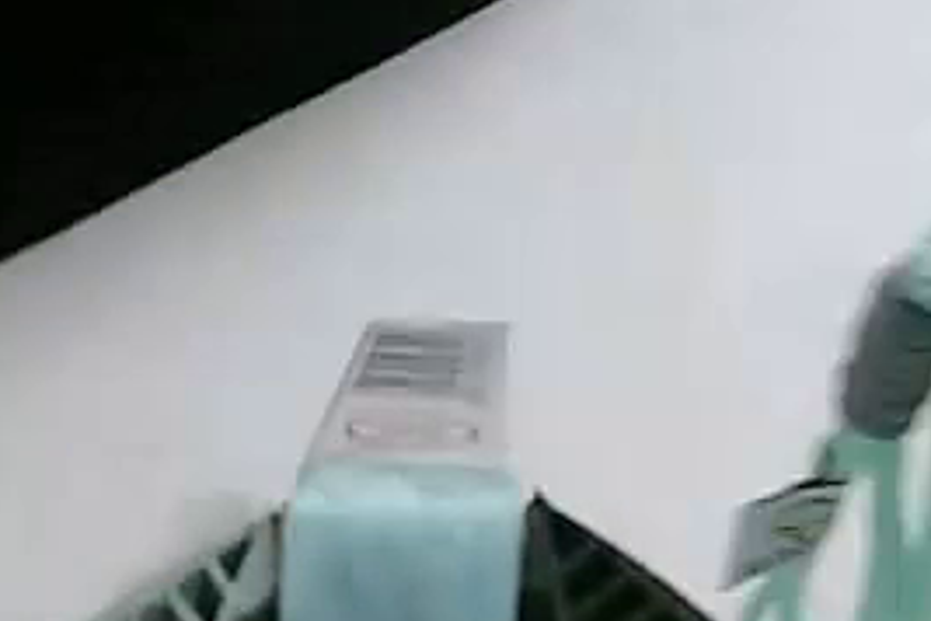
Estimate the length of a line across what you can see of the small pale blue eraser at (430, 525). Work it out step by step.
Actual size: about 1.8 cm
Endpoints: (289, 518), (526, 530)
Size in the image = sqrt((526 - 289)^2 + (530 - 518)^2) = 237 px
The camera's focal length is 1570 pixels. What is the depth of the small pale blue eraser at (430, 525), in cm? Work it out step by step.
Depth = focal length * actual size / size in the image = 1570 * 1.8 / 237 = 11.9 cm
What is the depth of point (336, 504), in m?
0.122
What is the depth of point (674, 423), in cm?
45.0
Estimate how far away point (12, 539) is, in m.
0.516
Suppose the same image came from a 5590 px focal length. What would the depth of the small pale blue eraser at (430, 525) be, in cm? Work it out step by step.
Depth = focal length * actual size / size in the image = 5590 * 1.8 / 237 = 42.5 cm
